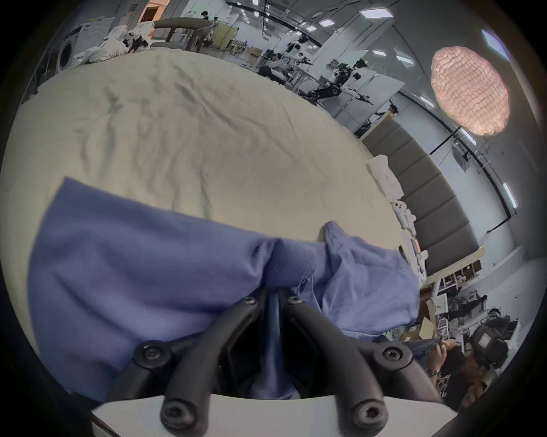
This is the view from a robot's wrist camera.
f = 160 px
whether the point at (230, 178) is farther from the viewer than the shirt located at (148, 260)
Yes
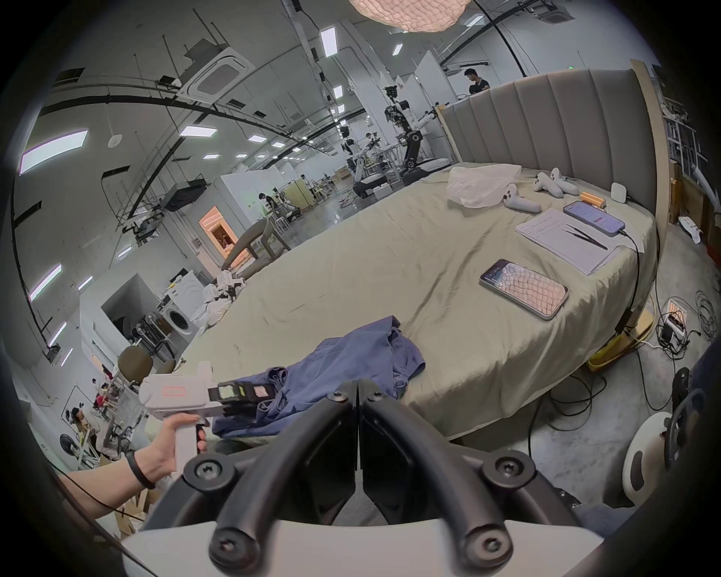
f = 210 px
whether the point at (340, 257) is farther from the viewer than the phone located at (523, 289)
Yes
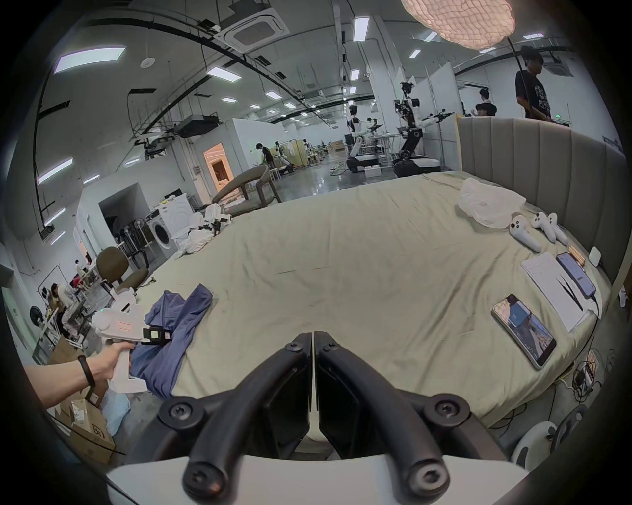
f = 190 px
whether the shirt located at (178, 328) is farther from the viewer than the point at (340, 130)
No
